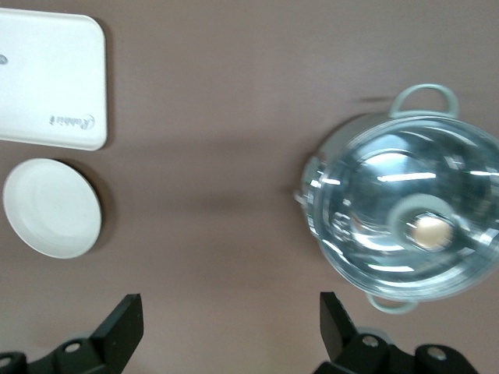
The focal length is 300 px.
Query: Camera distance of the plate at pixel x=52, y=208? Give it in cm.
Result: Its depth is about 59.2 cm.
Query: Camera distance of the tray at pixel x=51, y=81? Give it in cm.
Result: Its depth is about 52.6 cm.
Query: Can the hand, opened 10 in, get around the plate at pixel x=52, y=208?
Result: Yep.
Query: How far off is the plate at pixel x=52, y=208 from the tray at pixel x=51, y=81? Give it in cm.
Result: Approximately 24.1 cm.
